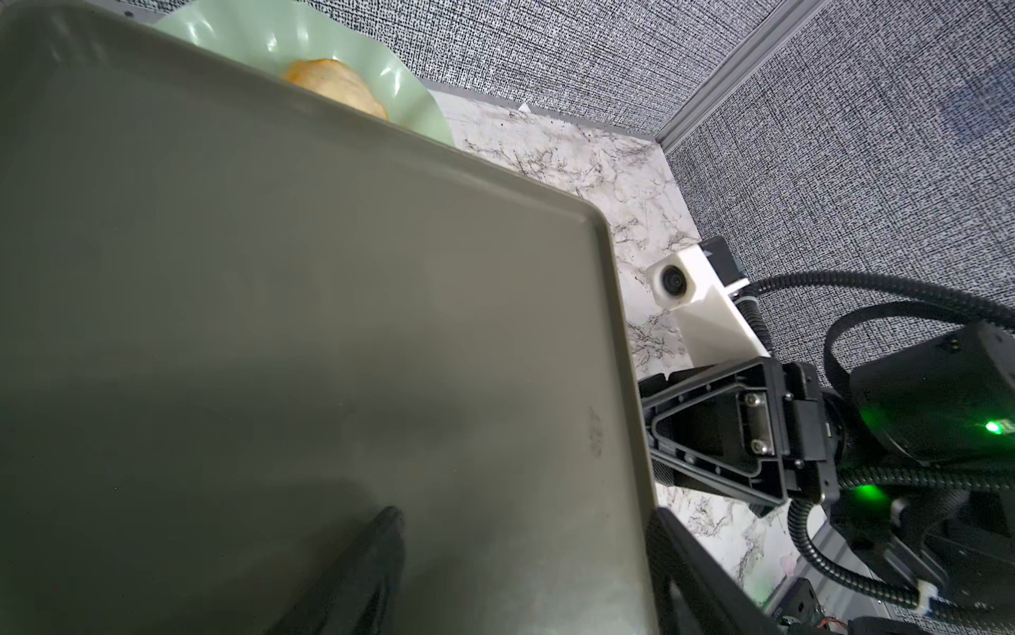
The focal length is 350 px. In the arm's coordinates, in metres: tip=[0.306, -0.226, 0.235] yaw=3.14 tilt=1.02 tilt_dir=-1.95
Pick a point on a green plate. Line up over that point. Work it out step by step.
Green plate: at (266, 34)
Going straight down, the gripper lands at: (487, 519)
Offset right in the image ~ -0.150 m
Offset up in the image ~ 0.344 m
Image right, in the arm's axes = (cos(yaw), sin(yaw)) = (cos(3.14), sin(3.14)) = (-1.000, 0.002)
Image up, in the arm's axes = (-sin(yaw), cos(yaw)) = (-0.002, -1.000)
Move = offset right * image right + offset up * image up = -0.150 * (-1.000, 0.002) + 0.344 * (-0.002, -1.000) = (0.149, -0.344) m
New position = tip + move = (0.306, -0.226) + (0.149, -0.344) = (0.455, -0.570) m
Distance to move = sqrt(0.149**2 + (-0.344)**2) = 0.375 m
Lined up before the move (within 0.02 m)? 0.375 >= 0.02, so no
